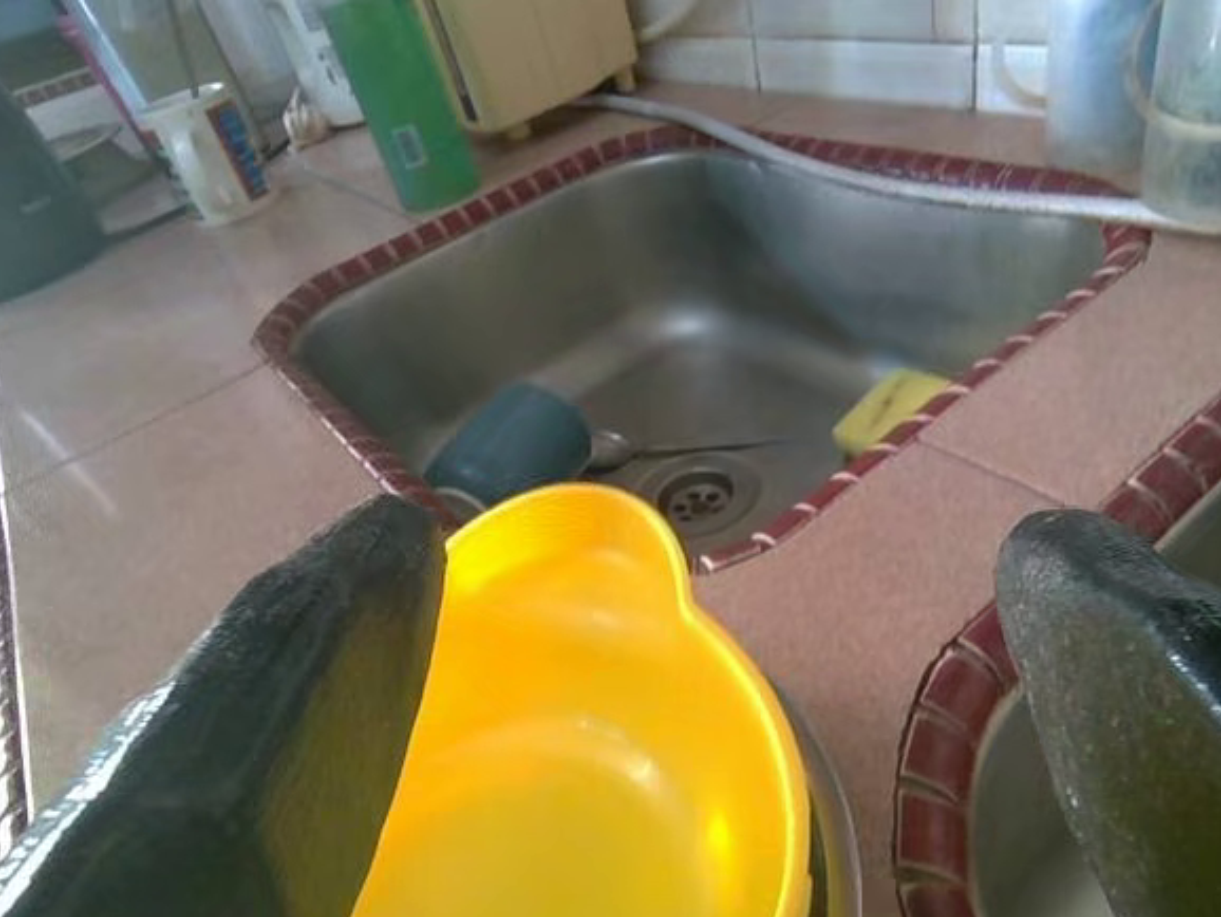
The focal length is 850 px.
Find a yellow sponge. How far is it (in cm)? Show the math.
Location: (900, 391)
Opposite edges: (838, 446), (925, 372)
Size in pixels = sqrt((925 - 838)**2 + (446 - 372)**2) = 114 px
Physical size ~ 7.1 cm
Distance = focal length * physical size / size in pixels = 850 * 7.1 / 114 = 52.9 cm
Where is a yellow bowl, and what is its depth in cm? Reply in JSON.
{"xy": [596, 844], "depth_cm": 16.7}
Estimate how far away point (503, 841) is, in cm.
17.0
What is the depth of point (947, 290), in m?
0.483
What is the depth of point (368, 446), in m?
0.376
